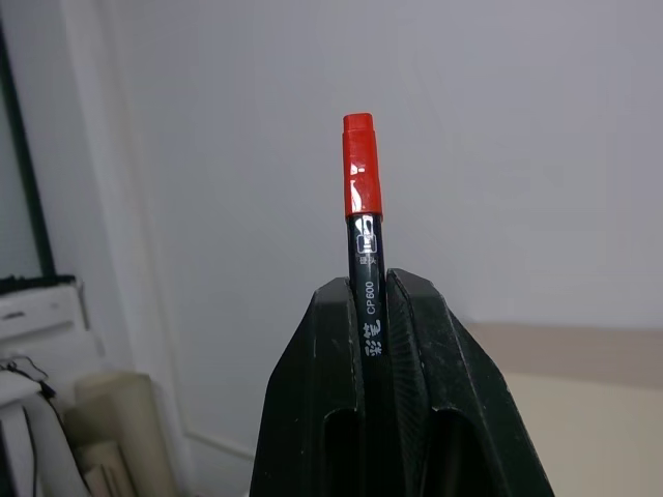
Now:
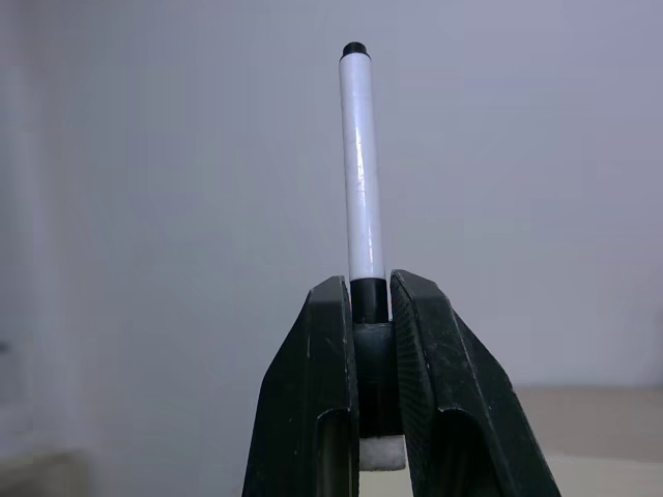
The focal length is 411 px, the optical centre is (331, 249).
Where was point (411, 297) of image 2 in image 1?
on the gripper
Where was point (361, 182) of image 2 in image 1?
moved
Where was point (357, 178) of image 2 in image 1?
moved
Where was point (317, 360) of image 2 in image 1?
on the gripper
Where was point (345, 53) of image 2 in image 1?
moved
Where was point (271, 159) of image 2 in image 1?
[343, 84]
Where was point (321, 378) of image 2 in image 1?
on the gripper
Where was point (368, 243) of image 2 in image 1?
moved
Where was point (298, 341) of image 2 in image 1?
on the gripper
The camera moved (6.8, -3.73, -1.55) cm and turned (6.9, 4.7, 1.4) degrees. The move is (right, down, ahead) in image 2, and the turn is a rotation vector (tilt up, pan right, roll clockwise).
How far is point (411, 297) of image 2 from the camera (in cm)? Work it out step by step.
Same point in image 1: it moves with the camera, so can't triangulate
Depth by eye ≈ 7.8 cm
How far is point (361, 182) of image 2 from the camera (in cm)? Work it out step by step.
Same point in image 1: it moved, so can't triangulate
Depth by eye ≈ 10.3 cm
